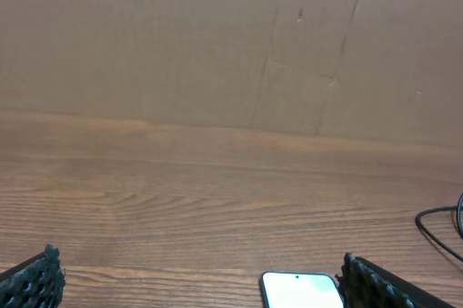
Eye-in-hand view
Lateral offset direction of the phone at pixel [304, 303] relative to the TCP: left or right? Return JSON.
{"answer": "right"}

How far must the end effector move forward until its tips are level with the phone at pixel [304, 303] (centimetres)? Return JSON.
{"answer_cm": 11.5}

